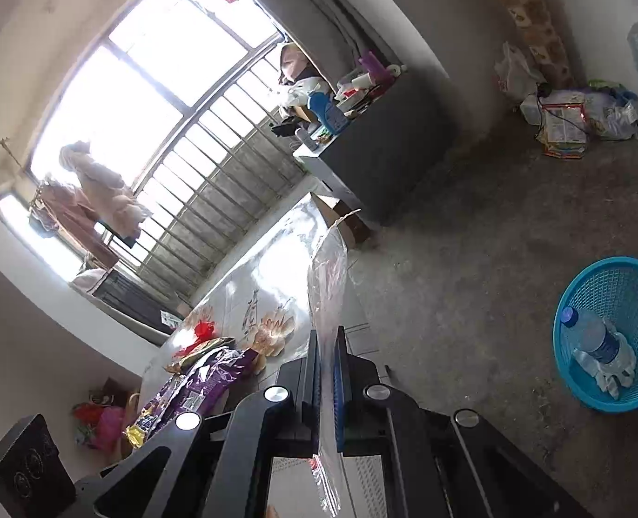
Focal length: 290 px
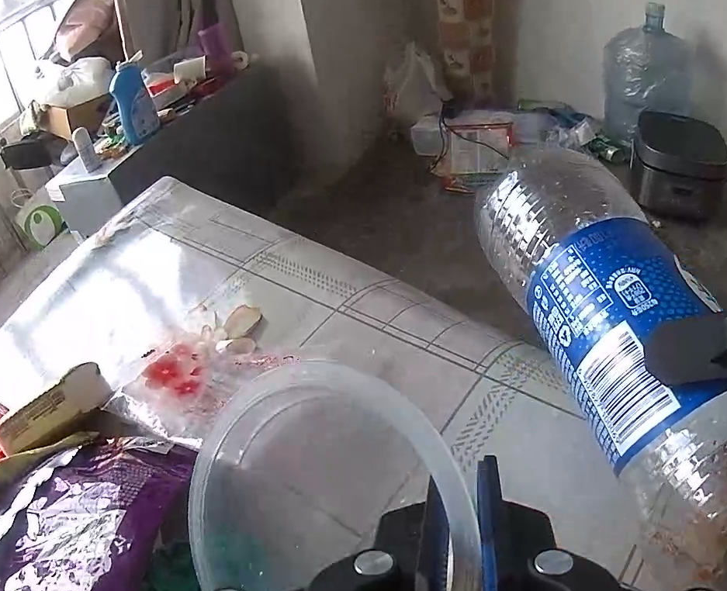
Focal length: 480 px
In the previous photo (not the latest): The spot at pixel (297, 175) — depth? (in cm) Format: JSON {"value_cm": 250}
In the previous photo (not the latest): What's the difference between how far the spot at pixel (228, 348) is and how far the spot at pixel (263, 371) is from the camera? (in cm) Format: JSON {"value_cm": 9}
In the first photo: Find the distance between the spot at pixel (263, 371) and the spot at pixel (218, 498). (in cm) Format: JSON {"value_cm": 31}
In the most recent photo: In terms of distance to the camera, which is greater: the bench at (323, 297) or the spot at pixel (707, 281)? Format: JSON {"value": "spot at pixel (707, 281)"}
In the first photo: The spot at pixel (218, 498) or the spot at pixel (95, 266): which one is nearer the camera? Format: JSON {"value": "spot at pixel (218, 498)"}
